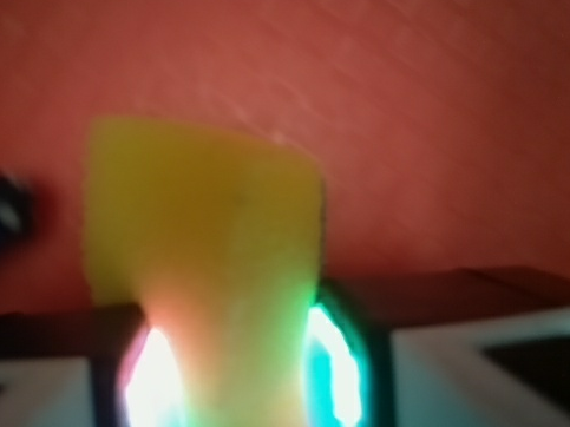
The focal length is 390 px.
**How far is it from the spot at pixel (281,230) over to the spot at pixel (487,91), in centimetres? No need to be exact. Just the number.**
6

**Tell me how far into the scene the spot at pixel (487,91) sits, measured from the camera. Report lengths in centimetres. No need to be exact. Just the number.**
9

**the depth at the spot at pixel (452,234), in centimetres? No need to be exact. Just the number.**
9

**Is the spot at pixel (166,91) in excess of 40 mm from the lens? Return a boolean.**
True

